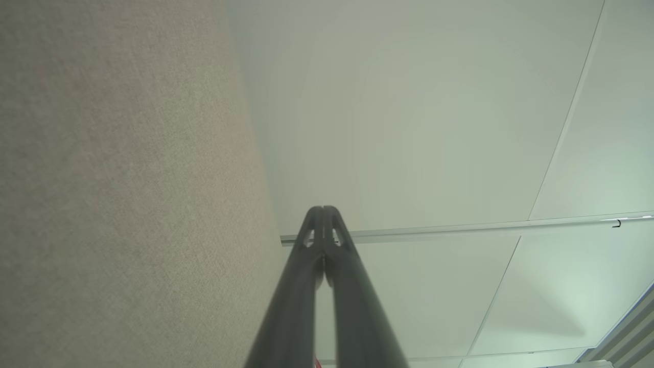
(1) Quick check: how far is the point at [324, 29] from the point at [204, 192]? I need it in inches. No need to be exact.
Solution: 17 inches
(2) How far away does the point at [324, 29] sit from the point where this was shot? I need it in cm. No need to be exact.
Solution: 49 centimetres
